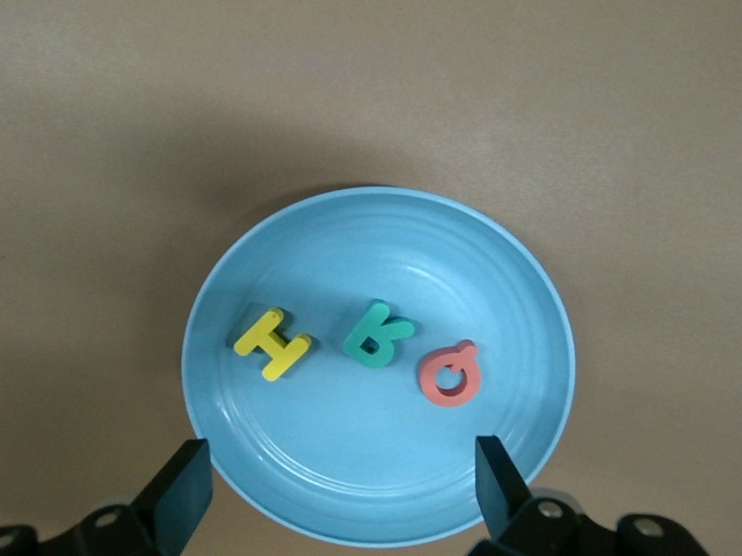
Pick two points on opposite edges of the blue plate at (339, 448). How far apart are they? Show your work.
Real size ≈ 19.4 cm
Edges: (229, 483), (525, 247)
Size in the image = √((525 - 229)² + (483 - 247)²) = 379 px
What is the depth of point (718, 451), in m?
0.260
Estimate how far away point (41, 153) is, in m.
0.222
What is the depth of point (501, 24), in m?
0.209
